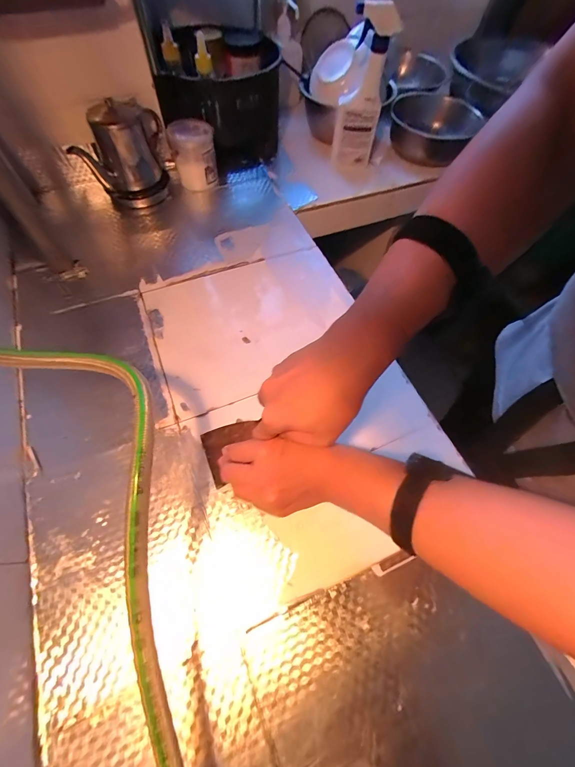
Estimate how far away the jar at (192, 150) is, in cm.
65.7
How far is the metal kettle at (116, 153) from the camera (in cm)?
60.1
